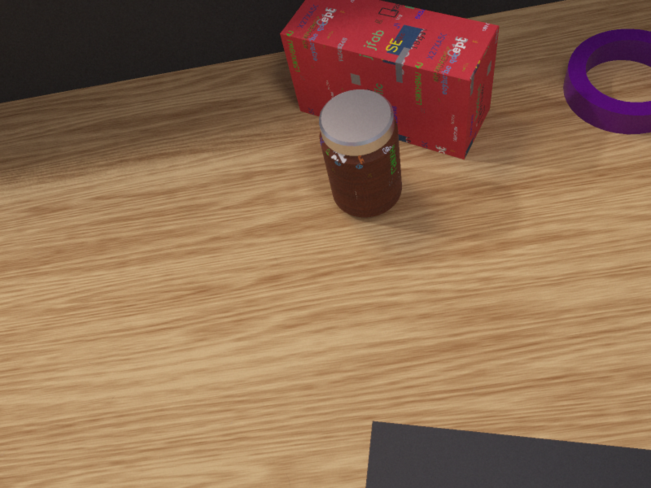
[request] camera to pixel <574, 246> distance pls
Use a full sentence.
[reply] Measured from the camera, pixel <574, 246> is 0.489 m away.
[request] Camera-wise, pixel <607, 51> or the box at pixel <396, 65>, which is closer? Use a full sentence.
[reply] Of pixel <607, 51> and the box at pixel <396, 65>, the one in front from the camera's view is the box at pixel <396, 65>.
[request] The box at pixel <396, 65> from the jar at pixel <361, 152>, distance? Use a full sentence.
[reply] The box at pixel <396, 65> and the jar at pixel <361, 152> sit about 0.087 m from each other.
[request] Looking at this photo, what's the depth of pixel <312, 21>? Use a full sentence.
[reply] Along the camera's viewing axis, pixel <312, 21> is 0.526 m out.
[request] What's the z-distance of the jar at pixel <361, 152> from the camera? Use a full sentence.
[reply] The distance from the camera to the jar at pixel <361, 152> is 0.455 m.
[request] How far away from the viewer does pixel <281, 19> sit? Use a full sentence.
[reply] From the look of it, pixel <281, 19> is 0.620 m from the camera.
